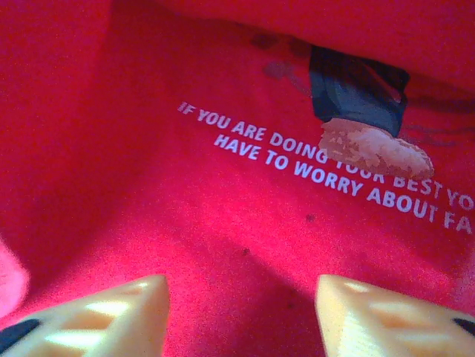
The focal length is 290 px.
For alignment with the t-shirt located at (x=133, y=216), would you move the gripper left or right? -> left
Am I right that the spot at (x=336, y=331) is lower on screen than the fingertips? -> yes
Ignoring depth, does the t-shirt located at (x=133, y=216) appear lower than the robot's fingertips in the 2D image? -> no
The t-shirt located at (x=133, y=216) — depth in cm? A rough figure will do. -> 15
